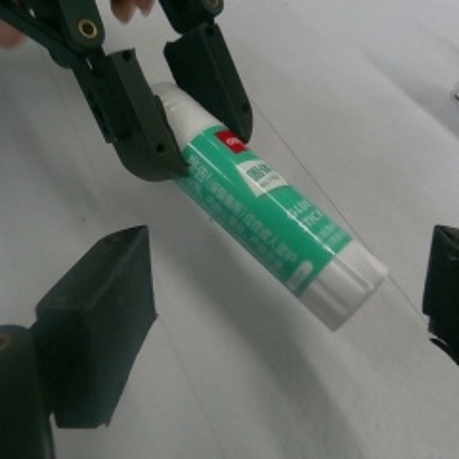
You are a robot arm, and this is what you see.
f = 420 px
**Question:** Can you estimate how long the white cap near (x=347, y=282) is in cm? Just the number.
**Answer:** 2.4

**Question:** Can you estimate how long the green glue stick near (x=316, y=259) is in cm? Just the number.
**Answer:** 8.1

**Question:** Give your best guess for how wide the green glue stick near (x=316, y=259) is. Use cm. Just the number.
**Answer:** 2.4

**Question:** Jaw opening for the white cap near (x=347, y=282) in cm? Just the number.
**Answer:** 1.4

